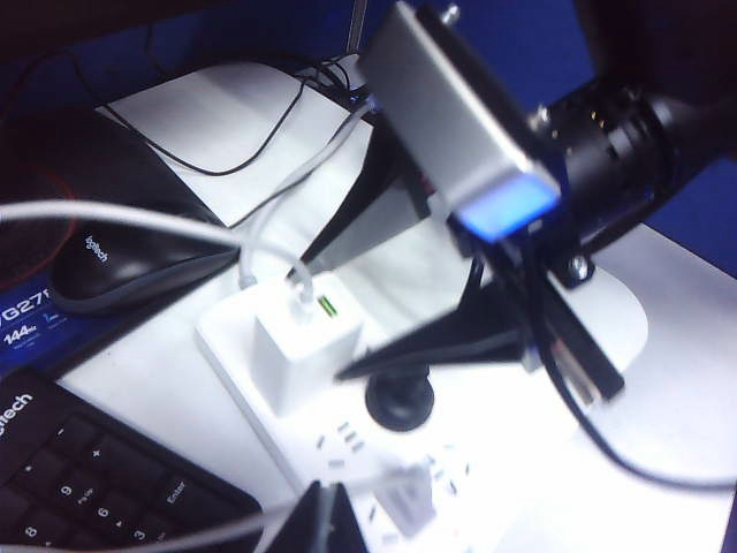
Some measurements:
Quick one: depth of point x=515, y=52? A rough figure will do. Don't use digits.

twenty-three inches

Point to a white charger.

x=302, y=341

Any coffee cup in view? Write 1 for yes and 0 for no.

0

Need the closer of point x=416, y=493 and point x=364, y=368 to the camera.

point x=364, y=368

